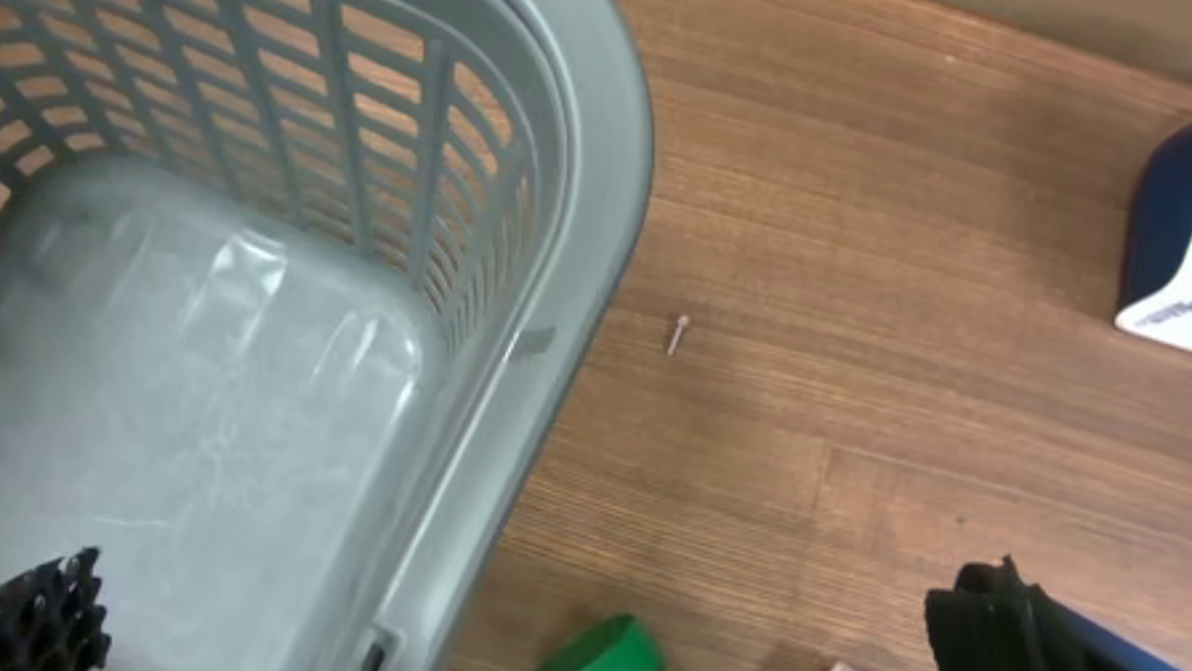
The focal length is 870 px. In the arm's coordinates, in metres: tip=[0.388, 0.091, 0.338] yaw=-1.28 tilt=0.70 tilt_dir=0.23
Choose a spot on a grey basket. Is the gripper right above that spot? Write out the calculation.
Grey basket: at (262, 11)
Going straight down, the gripper lands at: (489, 577)
Error right in the picture ≈ -0.070 m
Error up in the picture ≈ 0.161 m
Picture right, in the arm's axes = (cos(yaw), sin(yaw)) = (cos(-1.28), sin(-1.28)) = (0.287, -0.958)
Picture up, in the arm's axes = (-sin(yaw), cos(yaw)) = (0.958, 0.287)
Move = error right × picture right + error up × picture up = -0.070 × (0.287, -0.958) + 0.161 × (0.958, 0.287) = (0.134, 0.113) m
New position = tip + move = (0.388, 0.091) + (0.134, 0.113) = (0.522, 0.204) m
Distance to move = √(0.134² + 0.113²) = 0.175 m
Lined up (within 0.02 m)? 0.175 ≥ 0.02, so no
